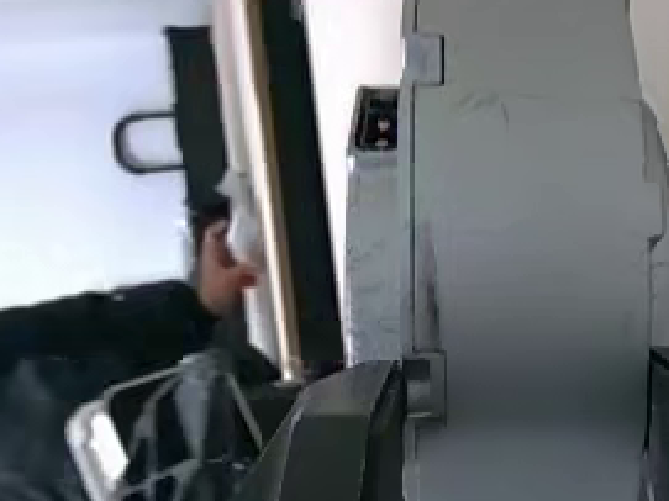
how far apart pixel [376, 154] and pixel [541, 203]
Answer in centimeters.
2.2cm

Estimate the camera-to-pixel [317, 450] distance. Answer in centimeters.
7.5cm

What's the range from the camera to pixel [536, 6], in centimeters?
11.4cm

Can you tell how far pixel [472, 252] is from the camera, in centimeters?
9.6cm

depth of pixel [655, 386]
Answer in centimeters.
9.2cm

